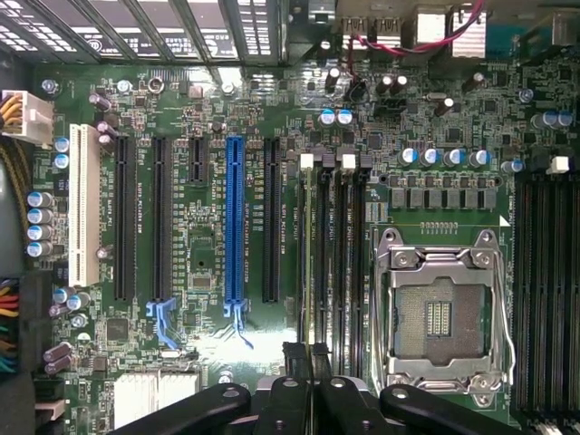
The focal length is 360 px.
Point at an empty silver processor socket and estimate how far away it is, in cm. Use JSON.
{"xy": [440, 317], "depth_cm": 20.3}
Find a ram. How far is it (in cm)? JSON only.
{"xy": [307, 263], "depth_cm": 20.1}
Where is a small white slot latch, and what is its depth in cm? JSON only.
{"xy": [307, 161], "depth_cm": 18.6}
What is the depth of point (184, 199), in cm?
20.2
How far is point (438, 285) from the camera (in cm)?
20.2
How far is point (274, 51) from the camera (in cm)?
18.5
